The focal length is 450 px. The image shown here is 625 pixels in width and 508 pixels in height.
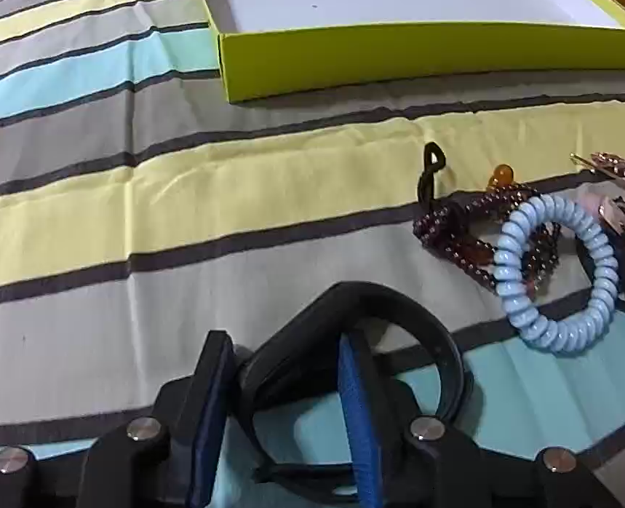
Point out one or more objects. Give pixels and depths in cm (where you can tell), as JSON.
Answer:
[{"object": "lime-green box", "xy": [427, 54], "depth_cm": 19.0}, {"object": "black band", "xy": [435, 338]}, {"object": "pale blue coil tie", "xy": [559, 335]}]

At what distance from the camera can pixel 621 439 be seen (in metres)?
0.113

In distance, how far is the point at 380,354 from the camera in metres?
0.130

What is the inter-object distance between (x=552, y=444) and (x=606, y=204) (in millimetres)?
86

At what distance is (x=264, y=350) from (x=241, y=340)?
0.048 ft

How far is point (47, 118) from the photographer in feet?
0.595

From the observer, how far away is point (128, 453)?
0.224 feet

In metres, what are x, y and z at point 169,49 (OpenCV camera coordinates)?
(-0.074, -0.107, 0.210)

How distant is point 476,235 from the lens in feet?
0.505

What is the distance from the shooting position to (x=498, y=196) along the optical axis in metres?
0.156

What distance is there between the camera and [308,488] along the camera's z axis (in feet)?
0.354

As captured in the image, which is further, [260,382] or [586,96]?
[586,96]

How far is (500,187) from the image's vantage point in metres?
0.163

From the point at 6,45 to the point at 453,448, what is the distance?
32.6cm

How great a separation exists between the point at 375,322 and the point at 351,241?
31 mm

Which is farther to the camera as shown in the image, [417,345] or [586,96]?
[586,96]

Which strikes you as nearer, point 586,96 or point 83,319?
point 83,319

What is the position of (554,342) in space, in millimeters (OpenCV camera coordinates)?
(77, 29, 125)
